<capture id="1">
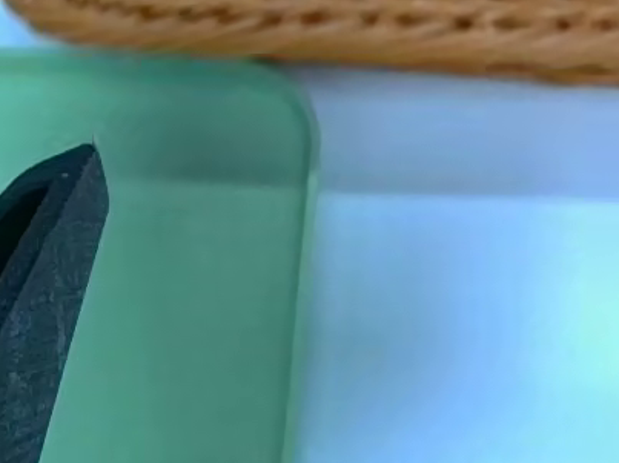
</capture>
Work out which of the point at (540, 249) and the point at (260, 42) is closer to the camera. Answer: the point at (260, 42)
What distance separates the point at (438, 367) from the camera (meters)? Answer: 0.310m
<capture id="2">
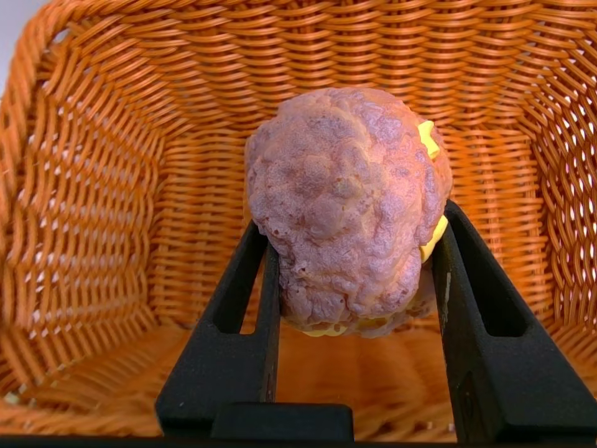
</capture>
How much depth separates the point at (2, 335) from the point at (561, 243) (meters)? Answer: 0.052m
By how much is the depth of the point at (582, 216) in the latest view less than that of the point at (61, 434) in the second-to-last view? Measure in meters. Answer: 0.119m
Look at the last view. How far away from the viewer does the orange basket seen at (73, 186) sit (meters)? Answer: 0.194m
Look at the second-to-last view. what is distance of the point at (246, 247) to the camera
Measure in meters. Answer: 0.329m
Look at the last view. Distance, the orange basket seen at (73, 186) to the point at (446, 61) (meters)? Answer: 0.196m
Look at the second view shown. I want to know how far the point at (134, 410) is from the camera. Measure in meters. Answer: 0.145m
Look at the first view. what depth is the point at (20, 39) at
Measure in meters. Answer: 0.365m
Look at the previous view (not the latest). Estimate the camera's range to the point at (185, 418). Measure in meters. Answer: 0.313m
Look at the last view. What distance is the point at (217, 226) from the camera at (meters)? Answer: 0.236m
